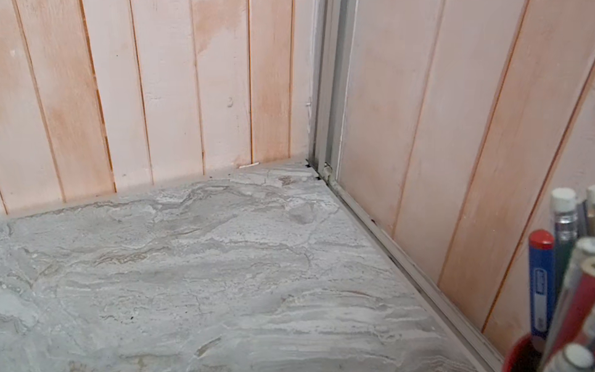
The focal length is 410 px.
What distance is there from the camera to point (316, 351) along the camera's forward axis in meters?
0.325

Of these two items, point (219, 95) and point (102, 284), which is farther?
point (219, 95)

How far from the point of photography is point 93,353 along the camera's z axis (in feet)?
0.983

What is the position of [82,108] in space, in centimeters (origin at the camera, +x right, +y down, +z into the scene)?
(-24.1, -8.1, 42.1)

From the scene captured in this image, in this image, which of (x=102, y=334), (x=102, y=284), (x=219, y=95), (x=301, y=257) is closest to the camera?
(x=102, y=334)

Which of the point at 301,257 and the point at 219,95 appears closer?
the point at 301,257

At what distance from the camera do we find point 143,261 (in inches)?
15.00

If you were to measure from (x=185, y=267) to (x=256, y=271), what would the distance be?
0.220 feet

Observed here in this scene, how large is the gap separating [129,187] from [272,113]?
7.76 inches

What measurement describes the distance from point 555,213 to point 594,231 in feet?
0.038

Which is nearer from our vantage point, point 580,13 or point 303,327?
point 580,13

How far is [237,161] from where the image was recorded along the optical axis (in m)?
0.526

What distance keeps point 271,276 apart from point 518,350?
21.1cm

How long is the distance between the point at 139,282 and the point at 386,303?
0.702 feet

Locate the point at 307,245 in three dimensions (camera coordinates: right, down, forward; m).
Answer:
(0.004, 0.053, 0.417)

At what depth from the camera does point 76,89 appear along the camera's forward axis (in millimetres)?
410

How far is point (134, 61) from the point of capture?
1.383 feet

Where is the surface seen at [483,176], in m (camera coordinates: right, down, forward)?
(0.140, -0.008, 0.369)

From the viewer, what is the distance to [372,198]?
1.644ft

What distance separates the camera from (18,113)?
15.60 inches

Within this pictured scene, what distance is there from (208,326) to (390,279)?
165 mm

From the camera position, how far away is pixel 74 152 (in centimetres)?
43.9

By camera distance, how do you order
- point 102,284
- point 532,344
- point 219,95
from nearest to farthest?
point 532,344 → point 102,284 → point 219,95
